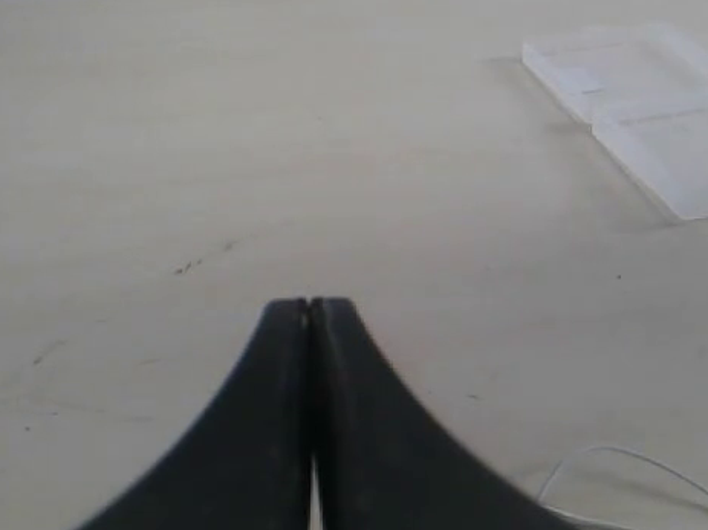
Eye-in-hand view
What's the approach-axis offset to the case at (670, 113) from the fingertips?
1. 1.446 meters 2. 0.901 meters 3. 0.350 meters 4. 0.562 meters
3.
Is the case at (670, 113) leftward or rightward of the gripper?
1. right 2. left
1.
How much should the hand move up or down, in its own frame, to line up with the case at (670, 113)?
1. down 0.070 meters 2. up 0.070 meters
1.
